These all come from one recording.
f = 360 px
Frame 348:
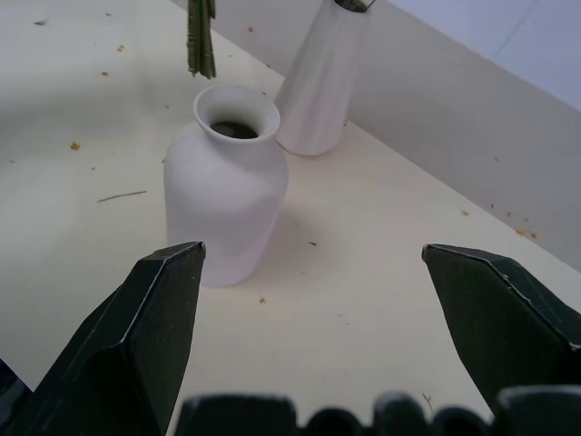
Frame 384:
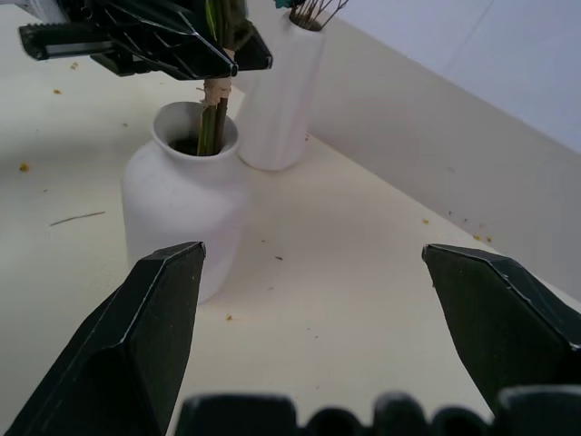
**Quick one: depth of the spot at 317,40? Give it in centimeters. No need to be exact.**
32 cm

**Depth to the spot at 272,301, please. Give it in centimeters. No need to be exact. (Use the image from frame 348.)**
28 cm

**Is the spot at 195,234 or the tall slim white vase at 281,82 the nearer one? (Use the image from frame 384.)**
The spot at 195,234

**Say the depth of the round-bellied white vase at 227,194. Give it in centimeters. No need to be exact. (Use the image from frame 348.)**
21 cm

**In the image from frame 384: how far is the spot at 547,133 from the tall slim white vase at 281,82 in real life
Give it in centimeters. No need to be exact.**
61 cm

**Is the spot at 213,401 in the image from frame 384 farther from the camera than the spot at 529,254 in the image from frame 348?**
No

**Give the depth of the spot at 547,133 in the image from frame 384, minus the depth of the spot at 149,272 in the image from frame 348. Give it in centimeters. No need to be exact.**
60 cm

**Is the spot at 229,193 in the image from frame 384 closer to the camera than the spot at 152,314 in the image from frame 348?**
No

